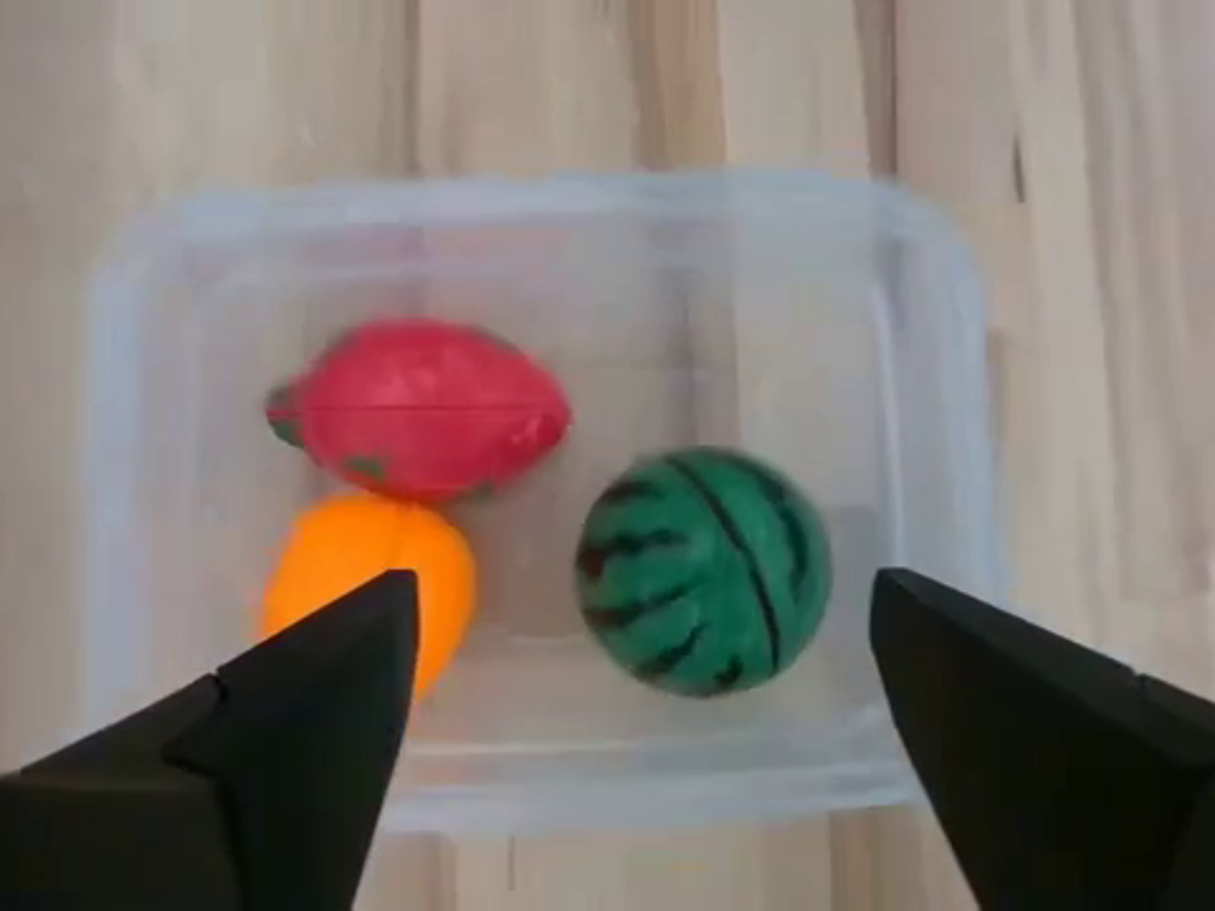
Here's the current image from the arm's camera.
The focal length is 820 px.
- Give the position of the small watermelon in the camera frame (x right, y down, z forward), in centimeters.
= (2.5, 2.3, 17.8)
